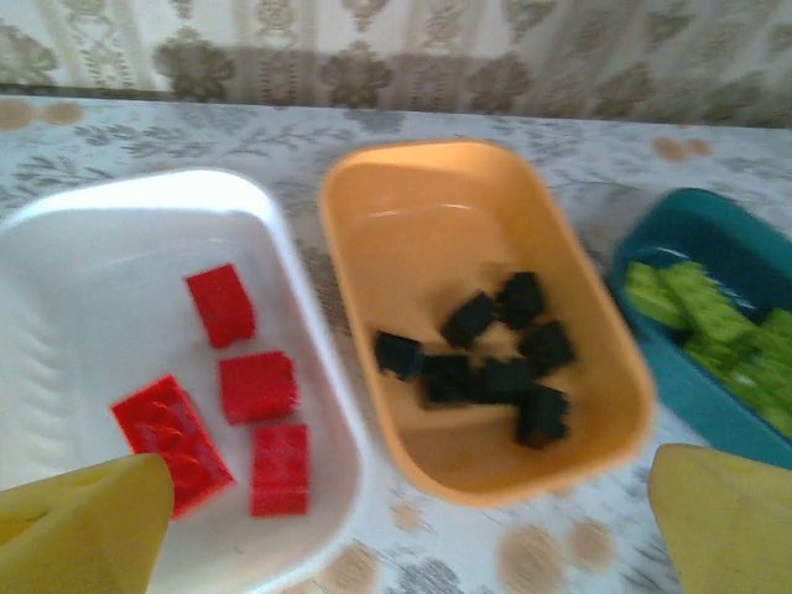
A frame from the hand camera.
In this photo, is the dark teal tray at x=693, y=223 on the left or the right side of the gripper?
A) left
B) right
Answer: B
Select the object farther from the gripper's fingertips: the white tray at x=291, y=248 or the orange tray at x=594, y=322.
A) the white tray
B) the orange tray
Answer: B
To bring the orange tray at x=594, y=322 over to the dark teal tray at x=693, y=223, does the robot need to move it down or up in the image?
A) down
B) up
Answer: B
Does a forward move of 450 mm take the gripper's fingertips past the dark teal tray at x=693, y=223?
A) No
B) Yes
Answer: B
